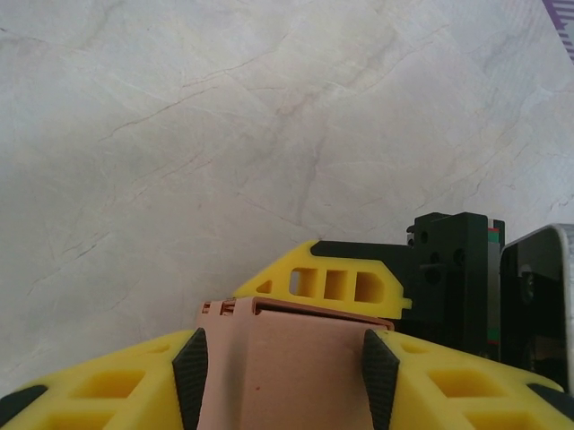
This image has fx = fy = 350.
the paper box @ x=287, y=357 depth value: 0.09 m.
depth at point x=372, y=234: 0.24 m.
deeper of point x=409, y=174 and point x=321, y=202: Point x=409, y=174.
